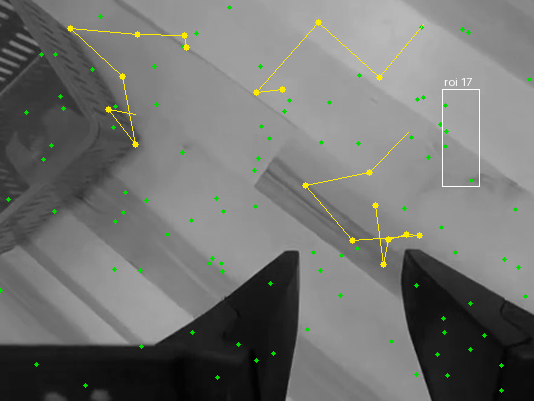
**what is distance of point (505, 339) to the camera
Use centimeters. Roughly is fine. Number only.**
6

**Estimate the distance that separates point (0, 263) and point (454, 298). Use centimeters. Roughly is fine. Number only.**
32

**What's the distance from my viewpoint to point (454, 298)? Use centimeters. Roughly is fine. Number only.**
7

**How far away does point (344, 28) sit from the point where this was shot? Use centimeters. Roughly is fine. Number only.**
21

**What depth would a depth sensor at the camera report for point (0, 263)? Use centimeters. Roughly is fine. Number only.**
30

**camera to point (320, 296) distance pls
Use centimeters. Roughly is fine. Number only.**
23

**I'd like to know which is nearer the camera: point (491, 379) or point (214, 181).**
point (491, 379)

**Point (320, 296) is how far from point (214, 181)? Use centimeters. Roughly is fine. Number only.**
9

